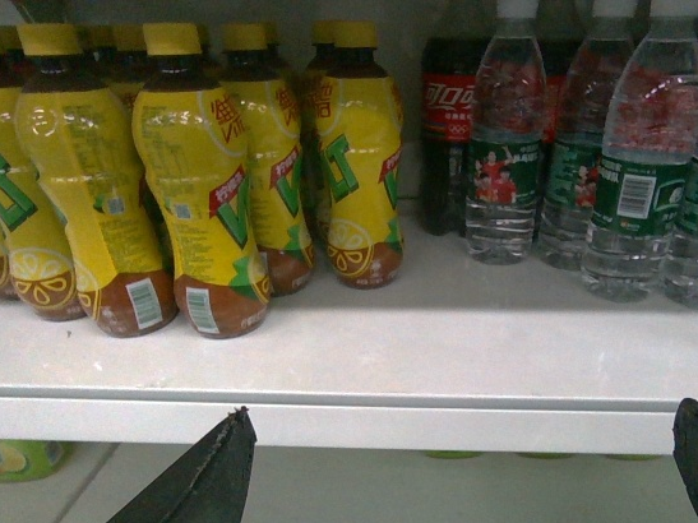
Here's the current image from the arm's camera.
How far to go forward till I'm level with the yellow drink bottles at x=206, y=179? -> Close to 241 mm.
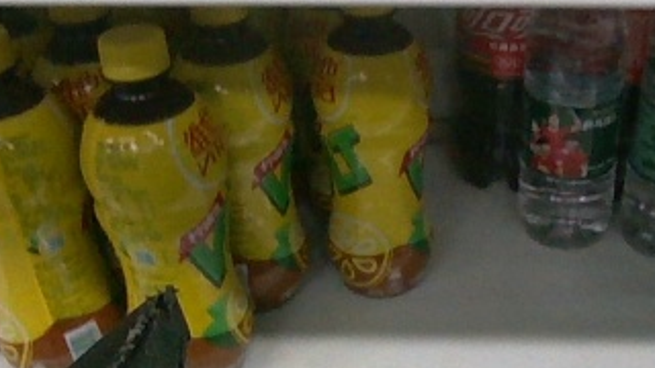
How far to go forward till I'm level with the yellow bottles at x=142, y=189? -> Close to 238 mm.
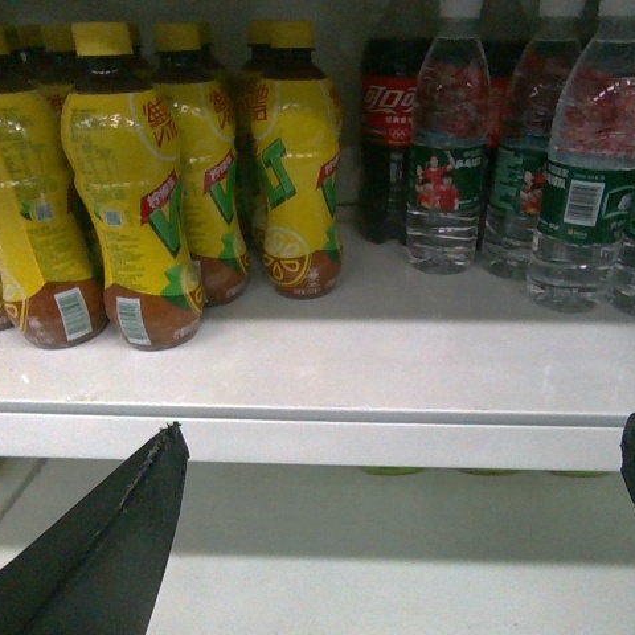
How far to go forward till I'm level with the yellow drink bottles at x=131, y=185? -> Close to 239 mm.
